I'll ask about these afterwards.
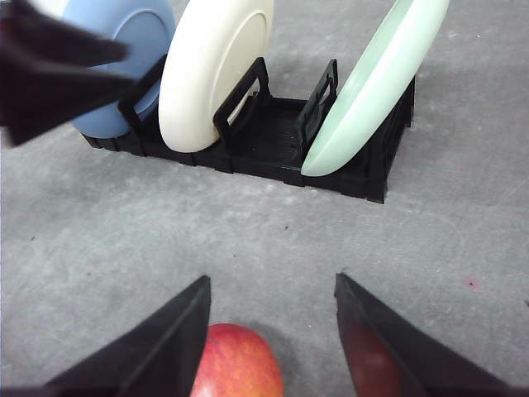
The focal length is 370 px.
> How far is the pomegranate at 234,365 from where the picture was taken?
21.7 cm
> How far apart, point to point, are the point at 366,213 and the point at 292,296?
10.2 cm
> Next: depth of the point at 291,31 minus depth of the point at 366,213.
24.5 cm
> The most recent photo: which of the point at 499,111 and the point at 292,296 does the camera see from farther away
the point at 499,111
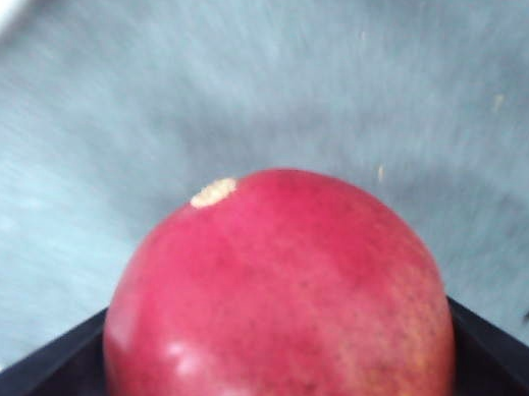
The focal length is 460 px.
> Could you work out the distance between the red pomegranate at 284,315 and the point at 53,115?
11.8 cm
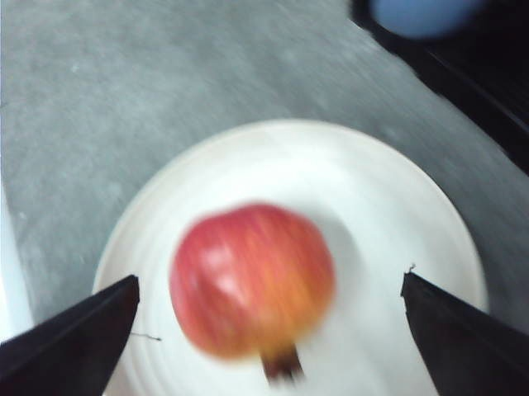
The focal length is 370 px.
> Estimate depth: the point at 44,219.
26.8 cm
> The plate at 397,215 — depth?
21.6 cm
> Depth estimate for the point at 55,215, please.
26.7 cm
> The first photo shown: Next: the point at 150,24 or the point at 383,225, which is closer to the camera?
the point at 383,225
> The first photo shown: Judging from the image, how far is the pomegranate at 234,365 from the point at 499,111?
35.2 cm
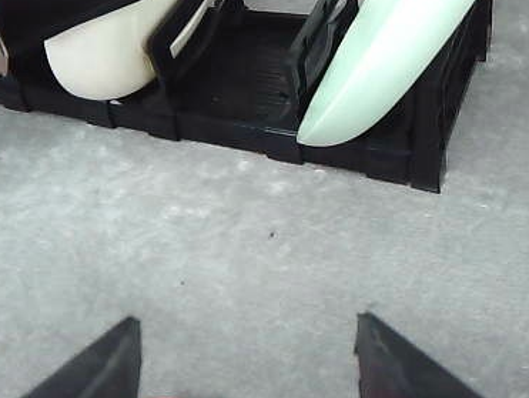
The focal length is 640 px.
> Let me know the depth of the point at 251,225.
36.2 cm
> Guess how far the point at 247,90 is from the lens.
42.5 cm
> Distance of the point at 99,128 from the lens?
44.0 cm
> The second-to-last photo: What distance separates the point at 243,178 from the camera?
24.5 cm
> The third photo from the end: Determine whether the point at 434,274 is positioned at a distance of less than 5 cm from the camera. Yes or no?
no
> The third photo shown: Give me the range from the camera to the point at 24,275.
25.3 cm
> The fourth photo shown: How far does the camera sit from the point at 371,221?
34.7 cm
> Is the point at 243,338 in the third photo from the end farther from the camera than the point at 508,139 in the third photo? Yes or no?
no
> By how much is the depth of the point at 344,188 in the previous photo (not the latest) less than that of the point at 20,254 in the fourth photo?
15.7 cm
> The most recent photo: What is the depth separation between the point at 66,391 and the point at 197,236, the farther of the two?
27.3 cm
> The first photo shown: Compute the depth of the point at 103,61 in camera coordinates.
29.6 cm
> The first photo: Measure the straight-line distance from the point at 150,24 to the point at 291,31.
24.6 cm
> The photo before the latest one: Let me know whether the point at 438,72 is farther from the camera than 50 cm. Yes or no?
no
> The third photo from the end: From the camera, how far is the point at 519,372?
7.8 cm
